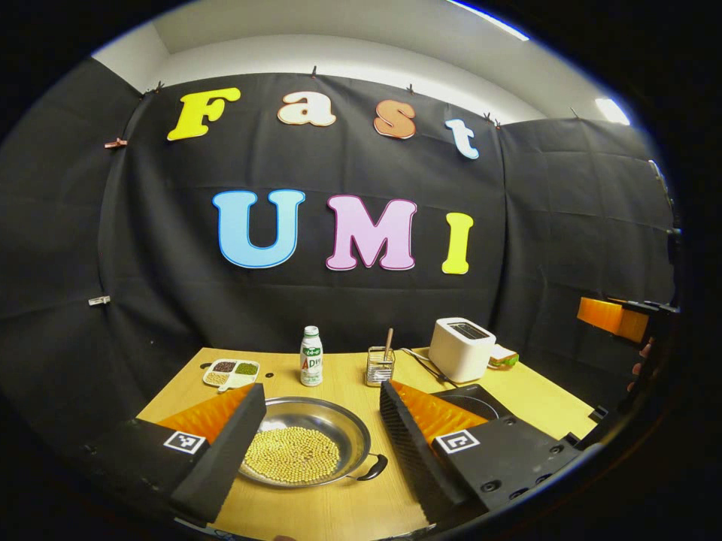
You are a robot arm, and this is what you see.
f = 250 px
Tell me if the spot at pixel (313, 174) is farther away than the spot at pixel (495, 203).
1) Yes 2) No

2

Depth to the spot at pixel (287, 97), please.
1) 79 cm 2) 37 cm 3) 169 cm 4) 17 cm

1

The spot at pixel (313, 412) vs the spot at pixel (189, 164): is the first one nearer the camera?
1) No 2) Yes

2

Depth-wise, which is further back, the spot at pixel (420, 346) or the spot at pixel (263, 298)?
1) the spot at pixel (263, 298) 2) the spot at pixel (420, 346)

2

